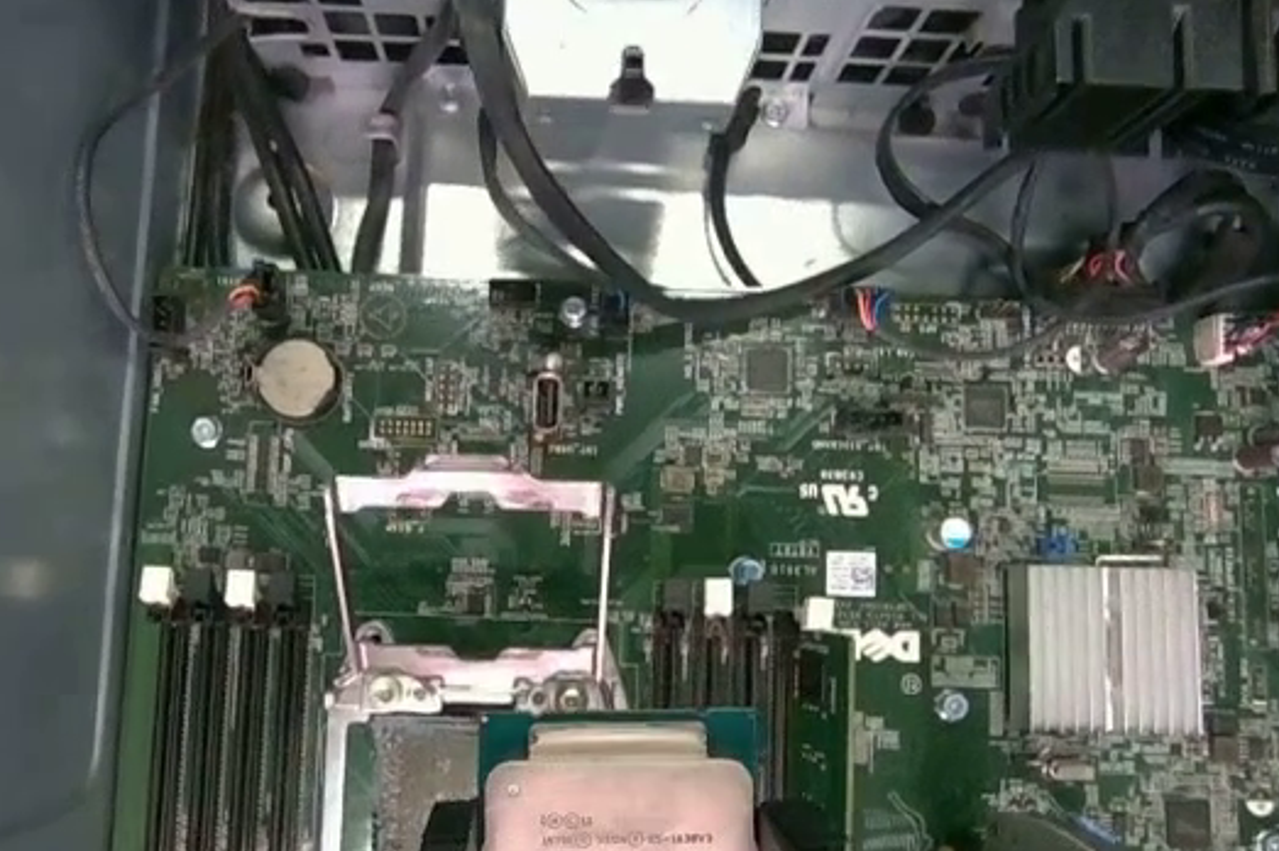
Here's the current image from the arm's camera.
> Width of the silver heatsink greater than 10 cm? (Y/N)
N
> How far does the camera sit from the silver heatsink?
It's about 24.0 cm away.
